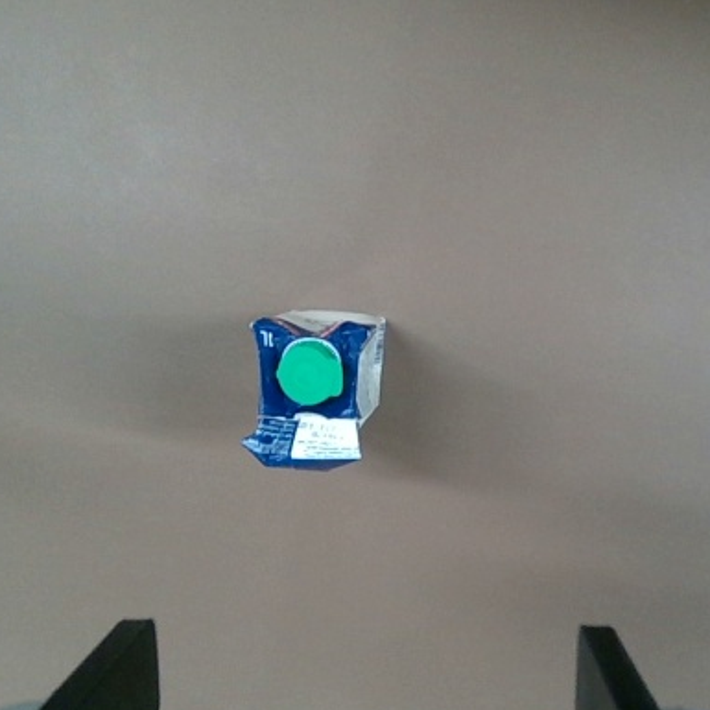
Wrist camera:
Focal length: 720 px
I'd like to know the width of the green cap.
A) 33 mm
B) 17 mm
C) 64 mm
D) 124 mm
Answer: A
